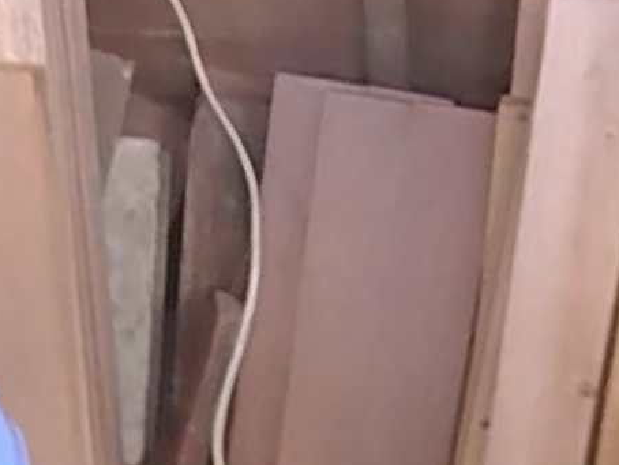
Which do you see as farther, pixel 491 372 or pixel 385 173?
pixel 385 173

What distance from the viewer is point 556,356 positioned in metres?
1.128

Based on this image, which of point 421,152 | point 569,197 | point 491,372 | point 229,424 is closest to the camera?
point 569,197

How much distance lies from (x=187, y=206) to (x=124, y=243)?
101mm

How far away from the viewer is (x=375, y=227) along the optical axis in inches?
54.71

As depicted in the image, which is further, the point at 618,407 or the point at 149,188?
the point at 149,188

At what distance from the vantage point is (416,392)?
140.8 cm

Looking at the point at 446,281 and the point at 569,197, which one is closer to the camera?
the point at 569,197

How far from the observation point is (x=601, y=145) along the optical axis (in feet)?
3.354

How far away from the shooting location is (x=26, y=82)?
43.91 inches

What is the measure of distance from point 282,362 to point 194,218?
0.797 feet

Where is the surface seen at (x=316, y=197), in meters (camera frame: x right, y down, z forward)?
(0.010, -0.046, 1.418)

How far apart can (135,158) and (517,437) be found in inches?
25.93

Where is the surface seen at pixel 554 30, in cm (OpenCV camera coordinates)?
(23.2, -19.2, 101.8)

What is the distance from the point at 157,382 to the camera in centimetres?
156.2

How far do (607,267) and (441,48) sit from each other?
0.459m

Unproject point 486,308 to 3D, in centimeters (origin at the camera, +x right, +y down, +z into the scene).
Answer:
(19.8, 8.5, 119.9)

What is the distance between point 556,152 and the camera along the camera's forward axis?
1.040 meters

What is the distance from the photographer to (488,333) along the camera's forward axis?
3.873 ft

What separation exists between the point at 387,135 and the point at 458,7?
0.190 meters

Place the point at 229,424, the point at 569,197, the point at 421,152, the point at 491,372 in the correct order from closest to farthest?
the point at 569,197
the point at 491,372
the point at 421,152
the point at 229,424

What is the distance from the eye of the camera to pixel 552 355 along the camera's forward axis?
1.131 meters

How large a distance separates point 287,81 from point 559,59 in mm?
461
